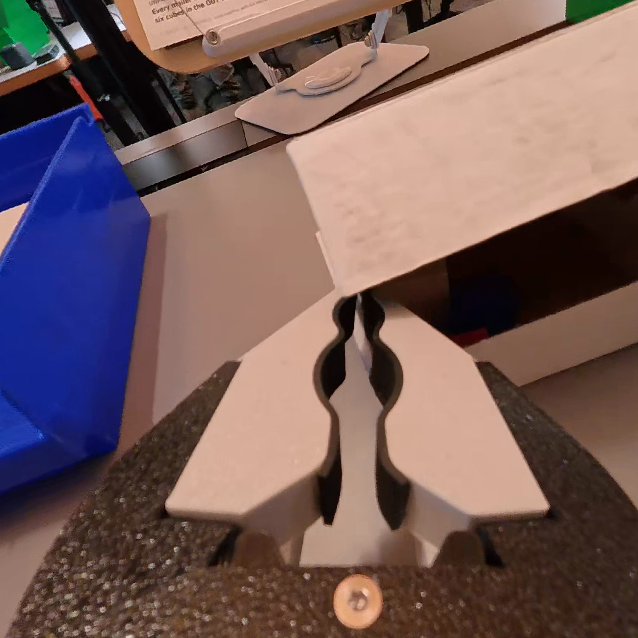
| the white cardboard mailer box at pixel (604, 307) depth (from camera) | 143 millimeters |
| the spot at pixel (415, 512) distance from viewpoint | 68 millimeters |
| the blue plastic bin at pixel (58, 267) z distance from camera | 242 millimeters |
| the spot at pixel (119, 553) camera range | 61 millimeters |
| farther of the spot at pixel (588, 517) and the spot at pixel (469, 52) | The spot at pixel (469, 52) |
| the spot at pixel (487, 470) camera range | 67 millimeters |
